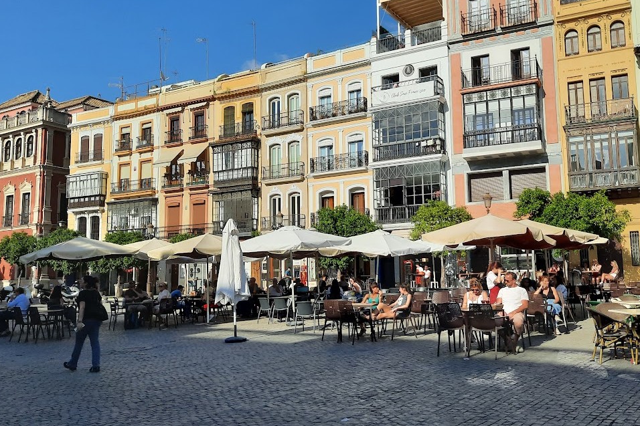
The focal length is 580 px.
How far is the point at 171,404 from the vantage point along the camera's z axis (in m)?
7.46

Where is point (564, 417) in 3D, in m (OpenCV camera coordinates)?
(2.66, 2.23, 6.20)

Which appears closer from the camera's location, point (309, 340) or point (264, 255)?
point (309, 340)

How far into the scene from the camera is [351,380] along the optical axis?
28.2 ft

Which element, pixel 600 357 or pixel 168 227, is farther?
pixel 168 227

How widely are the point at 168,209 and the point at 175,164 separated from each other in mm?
3244

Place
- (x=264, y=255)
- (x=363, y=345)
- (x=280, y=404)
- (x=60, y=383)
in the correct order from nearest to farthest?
(x=280, y=404) < (x=60, y=383) < (x=363, y=345) < (x=264, y=255)

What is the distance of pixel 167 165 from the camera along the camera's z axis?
4119cm

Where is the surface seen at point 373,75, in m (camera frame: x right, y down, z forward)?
(3.08, -7.96, 33.11)

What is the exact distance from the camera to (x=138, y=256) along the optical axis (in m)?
19.1

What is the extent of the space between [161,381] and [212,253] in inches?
357

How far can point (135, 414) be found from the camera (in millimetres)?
7019

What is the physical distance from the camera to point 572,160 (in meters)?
26.4

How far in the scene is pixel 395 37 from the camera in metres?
33.7

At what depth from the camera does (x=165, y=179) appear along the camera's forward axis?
41275 mm

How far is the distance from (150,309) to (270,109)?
23.0 m

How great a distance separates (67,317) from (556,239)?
13170mm

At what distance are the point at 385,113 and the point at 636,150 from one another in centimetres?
1275

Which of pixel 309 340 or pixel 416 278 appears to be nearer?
pixel 309 340

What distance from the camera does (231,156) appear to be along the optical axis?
127 ft

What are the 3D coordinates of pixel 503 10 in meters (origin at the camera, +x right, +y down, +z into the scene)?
(9.48, -10.47, 29.23)

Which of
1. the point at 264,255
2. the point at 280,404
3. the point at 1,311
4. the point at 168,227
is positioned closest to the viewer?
the point at 280,404

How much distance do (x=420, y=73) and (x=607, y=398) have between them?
26.7 metres
